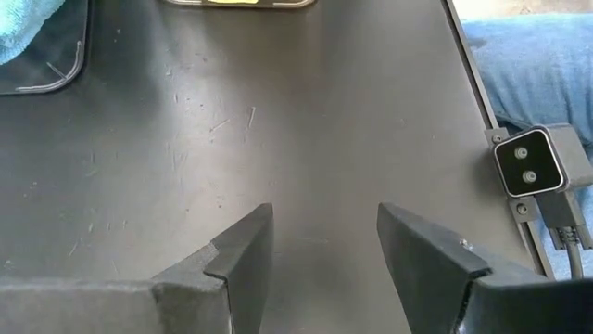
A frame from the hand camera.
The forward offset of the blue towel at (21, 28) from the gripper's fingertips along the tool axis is 0.113 m.
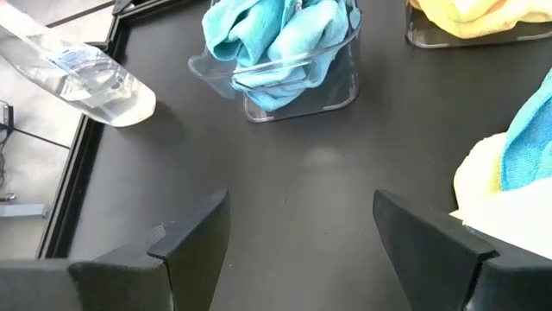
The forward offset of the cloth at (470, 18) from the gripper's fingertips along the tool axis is 0.202 m.
